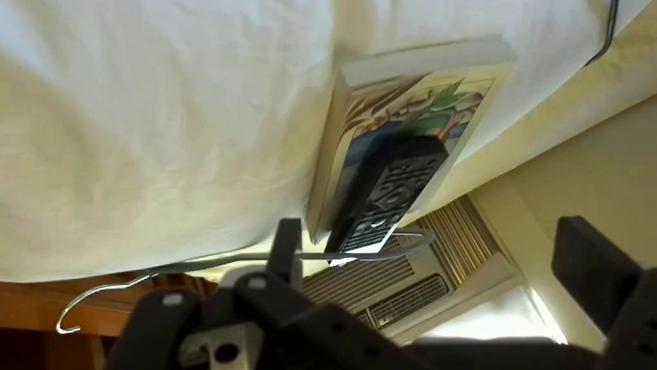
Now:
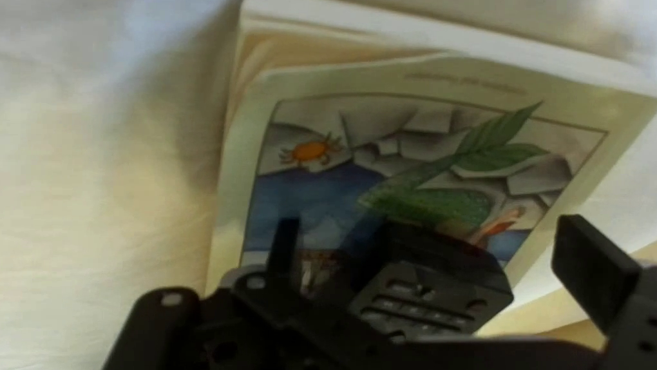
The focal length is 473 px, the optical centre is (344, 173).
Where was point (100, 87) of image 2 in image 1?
[281, 108]
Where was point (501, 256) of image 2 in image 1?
[456, 135]
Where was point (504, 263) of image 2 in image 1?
[457, 138]
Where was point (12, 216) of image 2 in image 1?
[245, 164]
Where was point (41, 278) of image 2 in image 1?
[248, 189]
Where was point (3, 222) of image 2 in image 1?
[242, 167]
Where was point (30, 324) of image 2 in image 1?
[238, 213]
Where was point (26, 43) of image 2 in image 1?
[259, 100]
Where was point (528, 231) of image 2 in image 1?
[467, 122]
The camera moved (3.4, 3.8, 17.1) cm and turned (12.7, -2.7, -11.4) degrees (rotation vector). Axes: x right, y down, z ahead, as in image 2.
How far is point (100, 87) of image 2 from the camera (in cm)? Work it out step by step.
Same point in image 1: (281, 108)
Lens distortion: small
Without the rotation = (281, 108) rotated by (-12.7, 2.7, 11.4) degrees = (307, 204)
Shift in x = 307 - 100 = 207 px
Pixels from centre = 307 - 344 = -37 px
Depth = (focal length * move right - pixels from centre * move ahead) / shift = (473 * 3.4 - (-37) * 17.1) / 207 = (1608.2 - (-632.7)) / 207 = 2240.9 / 207 = 10.8 cm
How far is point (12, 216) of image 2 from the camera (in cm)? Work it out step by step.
Same point in image 1: (245, 164)
Lens distortion: small
Without the rotation = (245, 164) rotated by (-12.7, 2.7, 11.4) degrees = (260, 252)
Shift in x = 260 - 12 = 248 px
Pixels from centre = 260 - 344 = -84 px
Depth = (focal length * move right - pixels from centre * move ahead) / shift = (473 * 3.4 - (-84) * 17.1) / 248 = (1608.2 - (-1436.4)) / 248 = 3044.6 / 248 = 12.3 cm
